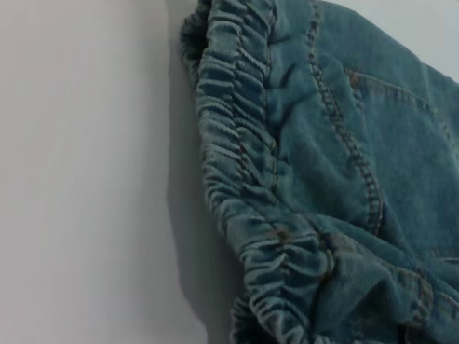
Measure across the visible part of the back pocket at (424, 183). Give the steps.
True size ≈ 12.4 cm
Opposite edges: (397, 86), (446, 259)
Apparent size = √((446 - 397)² + (259 - 86)²) = 180 px
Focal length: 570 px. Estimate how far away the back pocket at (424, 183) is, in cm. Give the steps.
Depth = focal length × true size / apparent size = 570 × 12.4 / 180 = 39.3 cm
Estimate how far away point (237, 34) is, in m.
0.280
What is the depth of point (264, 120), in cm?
28.4
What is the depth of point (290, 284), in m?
0.237
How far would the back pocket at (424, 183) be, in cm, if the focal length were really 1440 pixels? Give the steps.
Depth = focal length × true size / apparent size = 1440 × 12.4 / 180 = 99.2 cm
